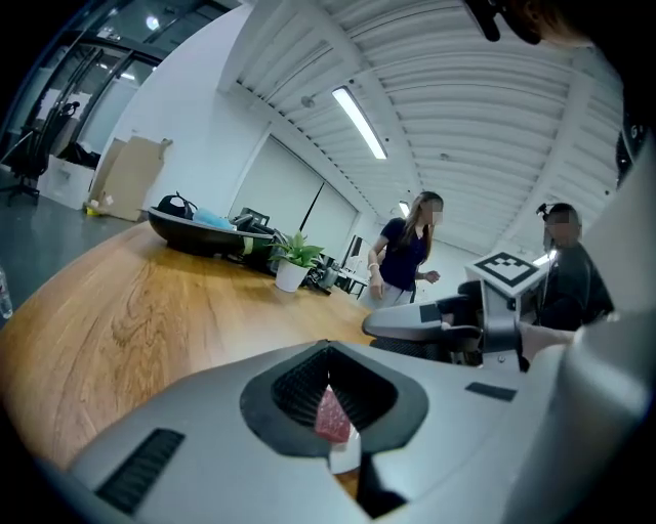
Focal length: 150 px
> Okay, point (380,136) versus point (347,216): which one's closer to the camera?
Point (380,136), I think.
> What's the length of the vector from point (347,216) to point (248,316) (metres)?
They're about 4.67 m apart.
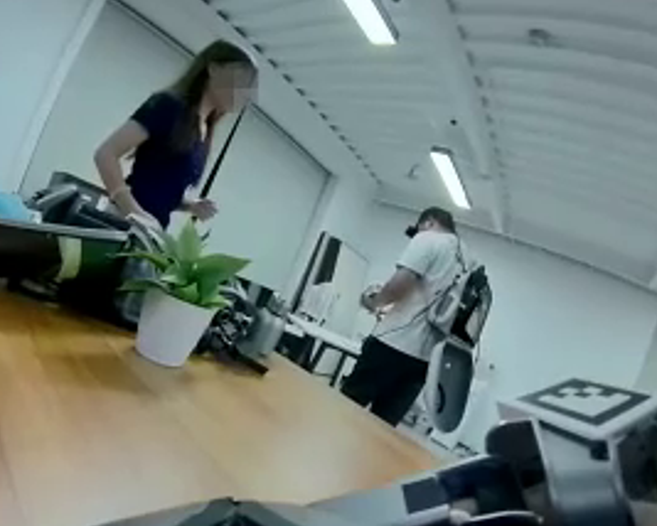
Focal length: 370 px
> Okay, point (6,251) versus point (485,79): which one's closer to the camera?
Point (6,251), I think.
> What's the length of the vector from point (392,480) to point (6,251) (metres)?
They're about 0.60 m apart.
